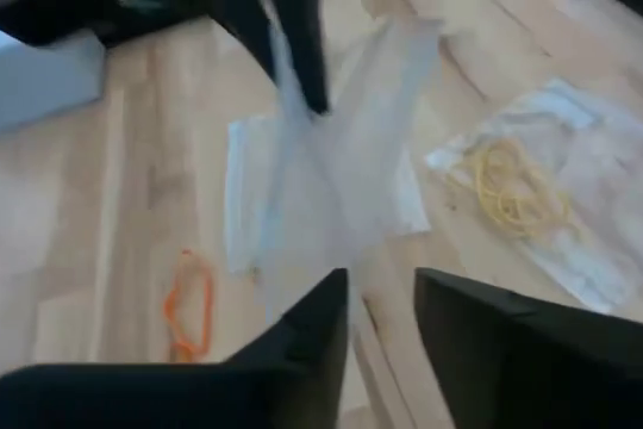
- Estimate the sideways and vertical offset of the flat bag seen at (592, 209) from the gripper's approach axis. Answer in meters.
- The in-plane displacement from the gripper axis to the flat bag seen at (592, 209) amounts to 0.161 m right and 0.032 m down.
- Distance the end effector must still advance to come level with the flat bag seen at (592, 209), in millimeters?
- Still 156 mm.
